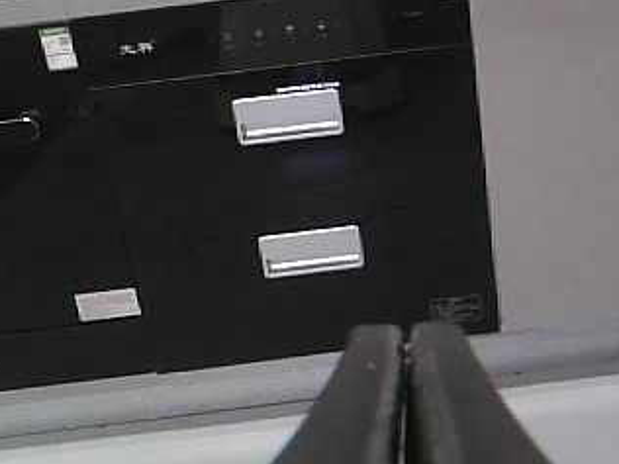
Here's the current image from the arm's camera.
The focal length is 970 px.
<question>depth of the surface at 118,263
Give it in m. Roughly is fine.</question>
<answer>About 1.6 m</answer>
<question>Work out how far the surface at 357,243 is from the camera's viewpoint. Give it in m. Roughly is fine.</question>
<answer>About 1.6 m</answer>
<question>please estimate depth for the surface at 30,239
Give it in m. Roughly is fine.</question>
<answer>About 1.6 m</answer>
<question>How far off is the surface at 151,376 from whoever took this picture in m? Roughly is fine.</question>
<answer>About 1.7 m</answer>
